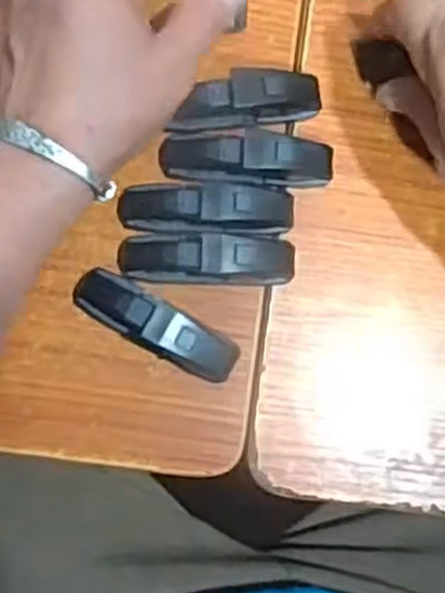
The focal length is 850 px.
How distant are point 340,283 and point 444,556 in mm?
205

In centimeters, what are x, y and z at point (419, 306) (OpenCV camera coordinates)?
(9.2, 0.5, 39.3)

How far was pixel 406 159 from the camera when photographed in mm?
404

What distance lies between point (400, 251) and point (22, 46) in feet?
0.62

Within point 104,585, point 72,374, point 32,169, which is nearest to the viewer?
point 32,169

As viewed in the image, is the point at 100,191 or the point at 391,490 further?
the point at 391,490

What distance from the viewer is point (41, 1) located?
1.068ft

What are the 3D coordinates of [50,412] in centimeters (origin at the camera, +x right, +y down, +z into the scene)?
(-7.6, 5.2, 37.7)

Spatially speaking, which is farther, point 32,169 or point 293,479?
point 293,479

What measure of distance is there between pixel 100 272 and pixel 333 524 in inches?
9.34

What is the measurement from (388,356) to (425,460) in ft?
0.17

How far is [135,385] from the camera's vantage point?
1.245 feet

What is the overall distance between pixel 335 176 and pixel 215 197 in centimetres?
6.3

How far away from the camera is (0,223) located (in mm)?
312

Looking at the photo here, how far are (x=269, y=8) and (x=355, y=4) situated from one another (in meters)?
0.04

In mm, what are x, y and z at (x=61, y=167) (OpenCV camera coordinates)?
(-61, -48, 321)

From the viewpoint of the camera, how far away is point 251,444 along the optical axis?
38.1cm

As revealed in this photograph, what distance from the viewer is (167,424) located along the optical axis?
37.9 centimetres

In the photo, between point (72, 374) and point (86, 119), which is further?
point (72, 374)

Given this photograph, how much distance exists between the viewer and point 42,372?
379 mm

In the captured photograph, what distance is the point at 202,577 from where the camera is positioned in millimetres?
453

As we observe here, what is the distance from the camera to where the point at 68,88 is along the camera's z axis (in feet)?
1.04

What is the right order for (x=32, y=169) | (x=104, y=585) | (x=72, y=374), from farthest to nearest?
(x=104, y=585) > (x=72, y=374) > (x=32, y=169)
